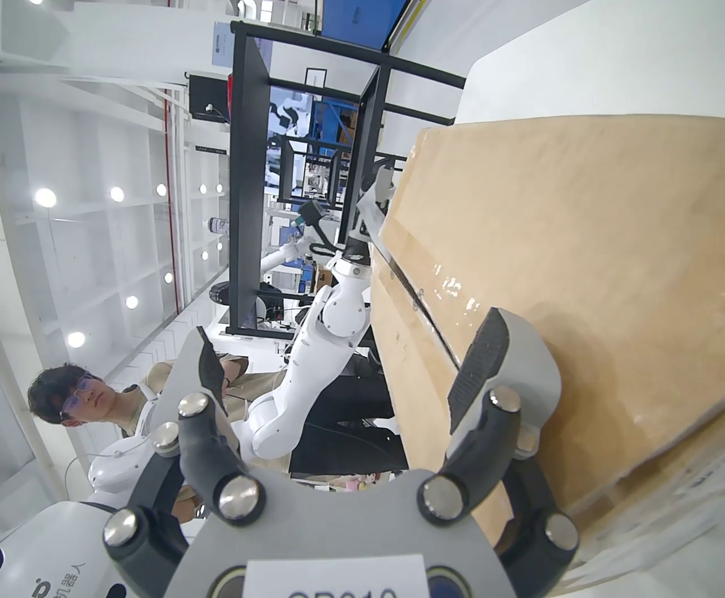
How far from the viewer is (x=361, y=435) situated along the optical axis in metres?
0.859

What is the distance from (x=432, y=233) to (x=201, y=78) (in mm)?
3722

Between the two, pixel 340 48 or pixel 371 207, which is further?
pixel 340 48

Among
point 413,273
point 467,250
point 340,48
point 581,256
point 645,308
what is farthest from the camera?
point 340,48

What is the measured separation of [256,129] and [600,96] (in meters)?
0.777

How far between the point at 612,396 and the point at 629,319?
0.025 metres

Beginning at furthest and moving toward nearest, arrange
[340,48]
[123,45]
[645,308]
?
[123,45] > [340,48] > [645,308]

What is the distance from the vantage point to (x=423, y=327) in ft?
0.706

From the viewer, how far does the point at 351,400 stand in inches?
35.53

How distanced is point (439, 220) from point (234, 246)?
65.5cm

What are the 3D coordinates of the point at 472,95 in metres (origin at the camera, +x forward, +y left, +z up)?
(0.505, -0.221, 0.384)

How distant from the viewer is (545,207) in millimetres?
121

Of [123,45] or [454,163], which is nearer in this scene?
[454,163]

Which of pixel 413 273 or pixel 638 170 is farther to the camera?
pixel 413 273

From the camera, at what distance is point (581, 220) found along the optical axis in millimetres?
104

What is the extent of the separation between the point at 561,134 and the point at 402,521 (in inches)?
6.22

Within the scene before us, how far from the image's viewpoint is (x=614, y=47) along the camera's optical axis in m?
0.231

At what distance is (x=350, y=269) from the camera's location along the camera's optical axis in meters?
0.464

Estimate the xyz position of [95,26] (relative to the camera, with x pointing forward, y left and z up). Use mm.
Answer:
(2426, 2716, 2814)

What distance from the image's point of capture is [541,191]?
4.92 inches

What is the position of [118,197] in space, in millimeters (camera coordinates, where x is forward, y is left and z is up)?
(3878, 3513, 1460)

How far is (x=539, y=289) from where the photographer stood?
0.119 meters

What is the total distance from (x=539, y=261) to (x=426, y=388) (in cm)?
11.7
